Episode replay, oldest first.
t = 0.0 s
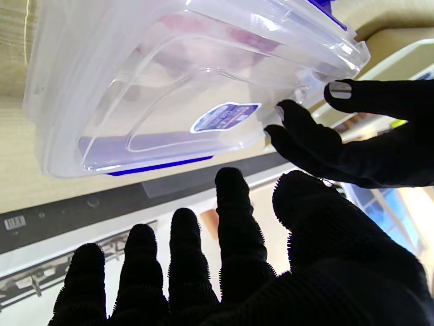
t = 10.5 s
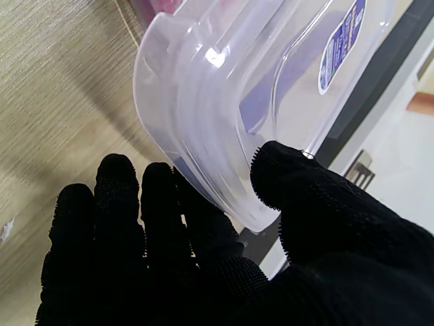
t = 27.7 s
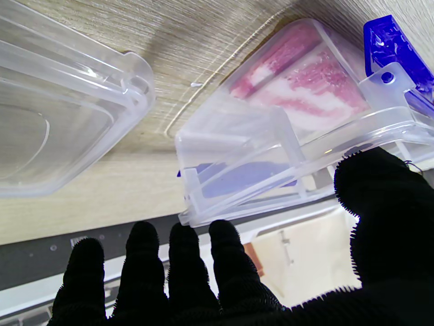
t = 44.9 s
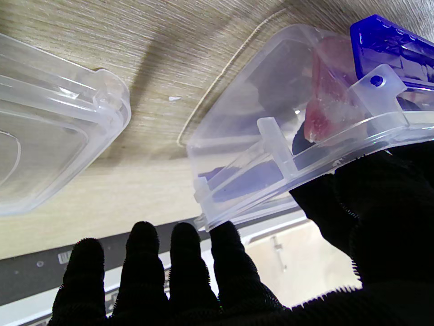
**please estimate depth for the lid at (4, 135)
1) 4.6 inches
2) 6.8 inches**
1) 4.6 inches

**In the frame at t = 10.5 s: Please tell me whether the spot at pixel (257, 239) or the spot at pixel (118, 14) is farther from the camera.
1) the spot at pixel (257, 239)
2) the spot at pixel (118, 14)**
1) the spot at pixel (257, 239)

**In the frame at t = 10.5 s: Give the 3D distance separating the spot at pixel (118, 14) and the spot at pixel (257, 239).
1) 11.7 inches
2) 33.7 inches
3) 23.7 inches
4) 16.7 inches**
4) 16.7 inches

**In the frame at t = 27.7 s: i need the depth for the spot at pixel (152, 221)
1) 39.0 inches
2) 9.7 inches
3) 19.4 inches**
3) 19.4 inches

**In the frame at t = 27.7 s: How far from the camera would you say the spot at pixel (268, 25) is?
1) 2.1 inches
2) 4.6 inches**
2) 4.6 inches

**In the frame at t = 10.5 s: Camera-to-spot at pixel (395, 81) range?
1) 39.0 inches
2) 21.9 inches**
2) 21.9 inches

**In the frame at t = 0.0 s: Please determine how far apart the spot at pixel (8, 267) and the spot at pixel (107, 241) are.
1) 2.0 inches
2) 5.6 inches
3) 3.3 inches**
2) 5.6 inches

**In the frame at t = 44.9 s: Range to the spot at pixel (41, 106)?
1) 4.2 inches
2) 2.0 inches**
1) 4.2 inches

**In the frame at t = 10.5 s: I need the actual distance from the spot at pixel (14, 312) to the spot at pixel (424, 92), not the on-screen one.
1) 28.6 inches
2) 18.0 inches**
1) 28.6 inches

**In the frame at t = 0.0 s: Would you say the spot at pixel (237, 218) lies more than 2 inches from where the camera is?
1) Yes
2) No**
1) Yes

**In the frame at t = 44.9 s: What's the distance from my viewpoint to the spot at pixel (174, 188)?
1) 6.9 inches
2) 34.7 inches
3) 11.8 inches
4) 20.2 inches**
3) 11.8 inches

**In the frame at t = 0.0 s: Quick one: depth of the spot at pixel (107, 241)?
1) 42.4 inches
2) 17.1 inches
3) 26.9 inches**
2) 17.1 inches

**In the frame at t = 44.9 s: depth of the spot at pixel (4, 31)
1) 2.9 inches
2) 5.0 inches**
1) 2.9 inches

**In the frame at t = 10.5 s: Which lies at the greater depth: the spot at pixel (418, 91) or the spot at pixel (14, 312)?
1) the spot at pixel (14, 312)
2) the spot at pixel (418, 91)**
2) the spot at pixel (418, 91)

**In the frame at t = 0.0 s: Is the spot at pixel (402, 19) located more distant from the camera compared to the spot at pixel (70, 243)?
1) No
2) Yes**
1) No

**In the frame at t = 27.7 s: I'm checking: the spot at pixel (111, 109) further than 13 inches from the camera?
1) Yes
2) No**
2) No

